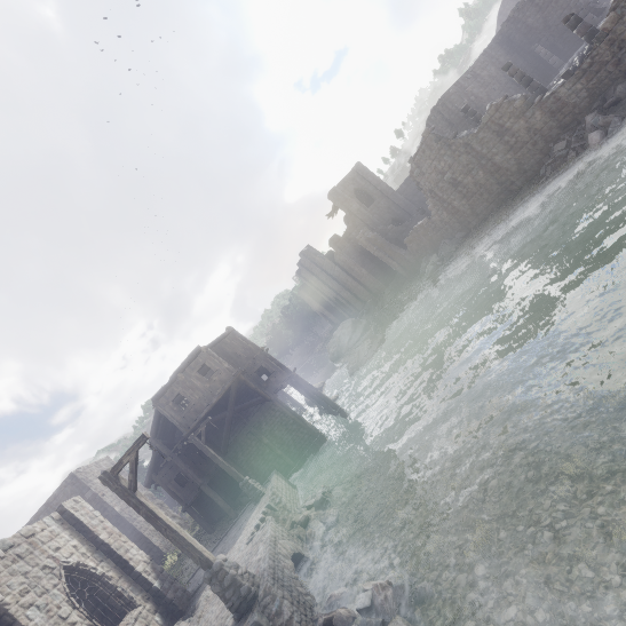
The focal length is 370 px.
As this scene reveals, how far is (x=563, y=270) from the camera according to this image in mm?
12903

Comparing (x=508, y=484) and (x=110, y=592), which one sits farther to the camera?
(x=110, y=592)

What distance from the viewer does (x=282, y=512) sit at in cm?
1518

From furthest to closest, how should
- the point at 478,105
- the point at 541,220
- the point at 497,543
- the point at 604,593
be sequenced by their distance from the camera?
the point at 478,105, the point at 541,220, the point at 497,543, the point at 604,593

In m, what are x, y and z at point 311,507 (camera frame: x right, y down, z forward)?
(-0.05, 7.77, 14.17)

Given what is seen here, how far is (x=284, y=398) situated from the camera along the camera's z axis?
48331 mm

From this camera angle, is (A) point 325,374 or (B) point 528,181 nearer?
(B) point 528,181

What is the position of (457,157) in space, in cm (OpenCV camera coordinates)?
(963, -1034, 2530)

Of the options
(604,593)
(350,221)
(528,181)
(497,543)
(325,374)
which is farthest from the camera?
(325,374)

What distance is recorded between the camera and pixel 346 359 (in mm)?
45129

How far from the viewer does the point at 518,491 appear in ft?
22.5

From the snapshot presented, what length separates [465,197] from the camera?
27339 millimetres

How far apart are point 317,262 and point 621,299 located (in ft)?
151

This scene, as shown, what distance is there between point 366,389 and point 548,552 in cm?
2043

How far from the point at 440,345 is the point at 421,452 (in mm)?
8588

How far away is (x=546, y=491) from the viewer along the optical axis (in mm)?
6357

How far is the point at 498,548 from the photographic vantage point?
620cm

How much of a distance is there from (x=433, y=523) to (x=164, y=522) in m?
6.49

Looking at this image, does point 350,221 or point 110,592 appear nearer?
point 110,592

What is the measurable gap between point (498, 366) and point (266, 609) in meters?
9.32

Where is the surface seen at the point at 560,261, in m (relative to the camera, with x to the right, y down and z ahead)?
(9.05, -1.85, 13.71)

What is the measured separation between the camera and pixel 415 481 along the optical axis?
403 inches

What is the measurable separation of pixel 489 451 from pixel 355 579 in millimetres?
4591
